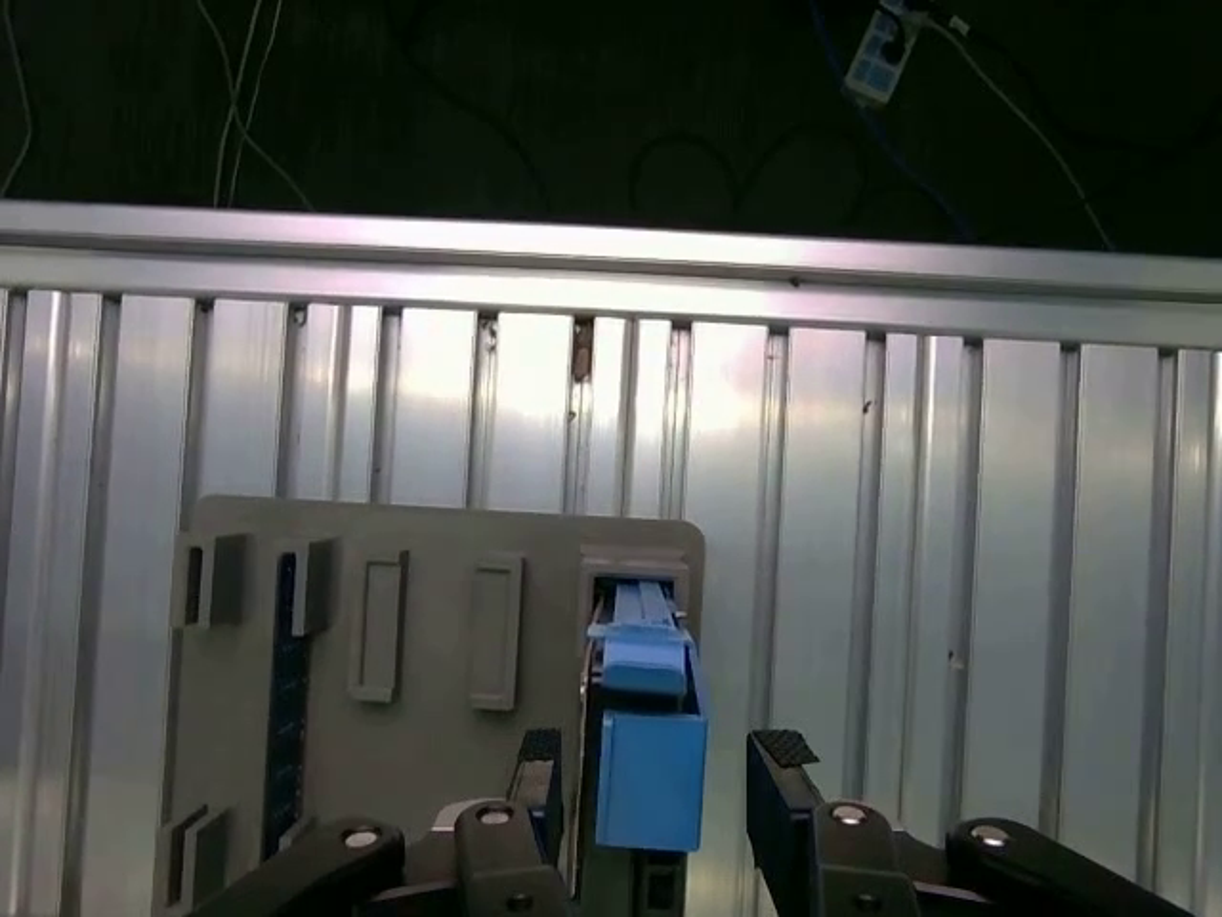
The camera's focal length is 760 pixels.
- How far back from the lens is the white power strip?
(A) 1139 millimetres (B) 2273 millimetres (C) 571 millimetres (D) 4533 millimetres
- (A)
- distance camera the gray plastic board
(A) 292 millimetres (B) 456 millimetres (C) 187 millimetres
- (A)
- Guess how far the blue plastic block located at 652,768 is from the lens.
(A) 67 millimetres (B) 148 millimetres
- (B)
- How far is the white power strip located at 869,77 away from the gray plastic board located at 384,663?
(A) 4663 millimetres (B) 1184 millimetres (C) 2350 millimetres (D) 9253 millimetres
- (B)
